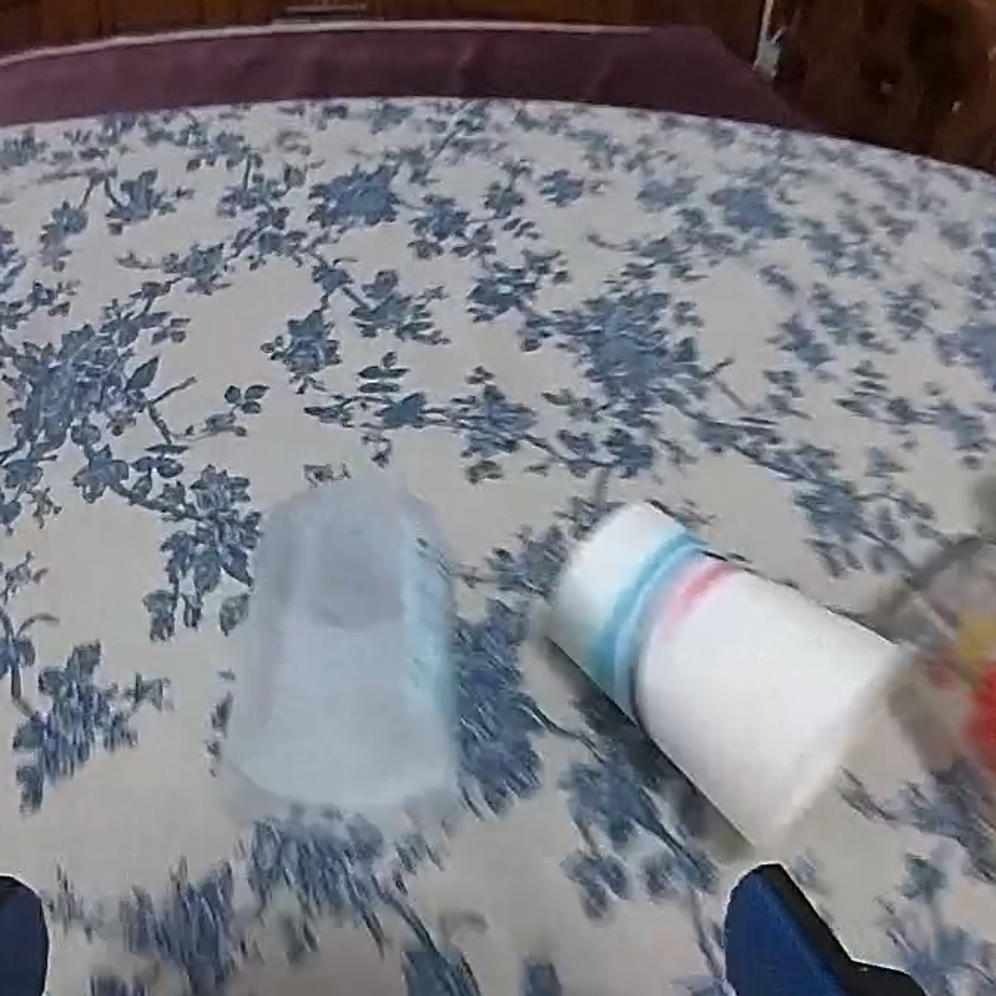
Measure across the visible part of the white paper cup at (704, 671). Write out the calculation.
Real span ≈ 5.1 cm
Opposite edges: (658, 747), (761, 578)
Span in the image = √((761 - 658)² + (747 - 578)²) = 198 px
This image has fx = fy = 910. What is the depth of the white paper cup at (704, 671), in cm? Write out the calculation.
Depth = focal length · real span / span in the image = 910 · 5.1 / 198 = 23.4 cm
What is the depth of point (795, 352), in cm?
38.3
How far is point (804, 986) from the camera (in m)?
0.094
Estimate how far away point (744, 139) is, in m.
0.537
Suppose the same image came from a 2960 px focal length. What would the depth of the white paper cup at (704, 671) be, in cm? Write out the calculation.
Depth = focal length · real span / span in the image = 2960 · 5.1 / 198 = 76.2 cm
